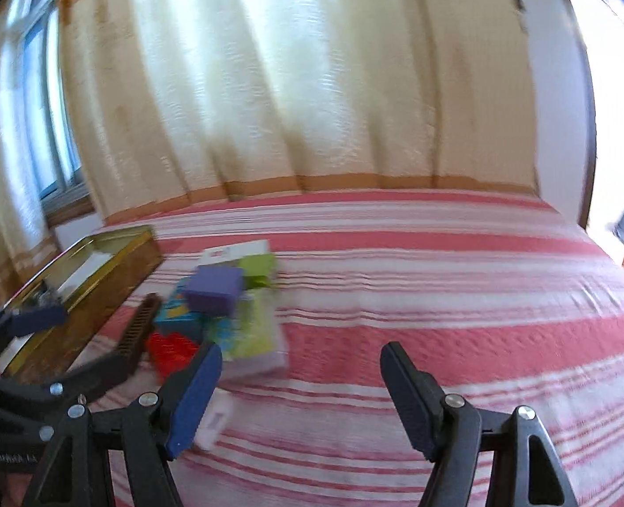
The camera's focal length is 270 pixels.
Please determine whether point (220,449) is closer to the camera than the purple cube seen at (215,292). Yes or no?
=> yes
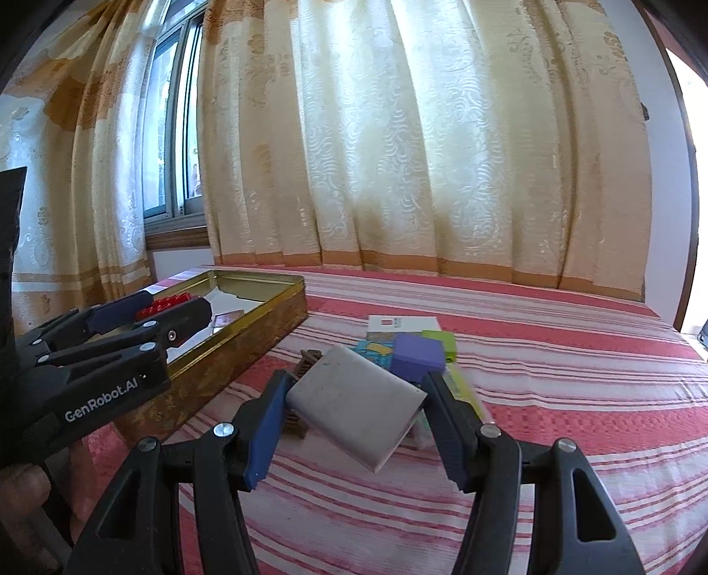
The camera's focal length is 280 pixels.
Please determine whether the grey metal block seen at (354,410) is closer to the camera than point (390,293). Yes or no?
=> yes
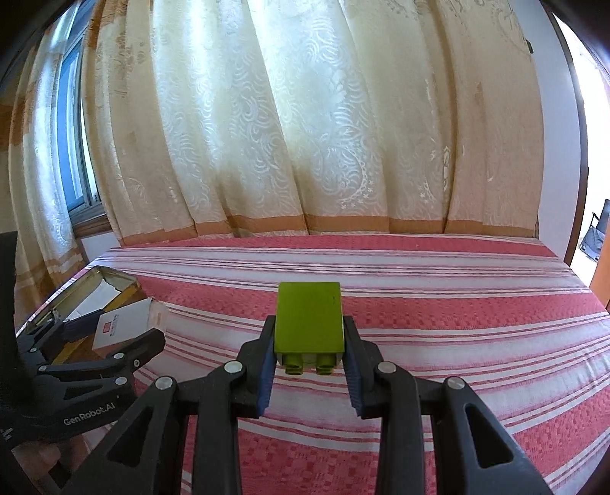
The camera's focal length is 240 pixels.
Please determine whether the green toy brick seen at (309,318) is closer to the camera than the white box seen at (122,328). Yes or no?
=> yes
